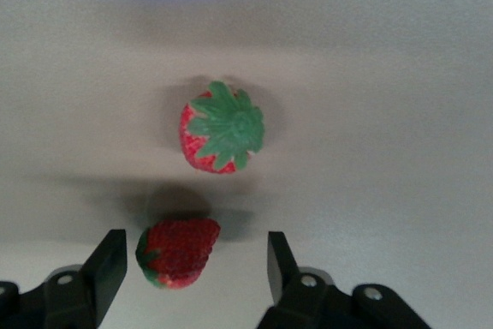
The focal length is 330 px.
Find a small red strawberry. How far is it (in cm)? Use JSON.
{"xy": [174, 248], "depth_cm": 14.5}
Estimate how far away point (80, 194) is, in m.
0.149
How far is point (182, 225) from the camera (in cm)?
15.3
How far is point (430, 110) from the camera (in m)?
0.139
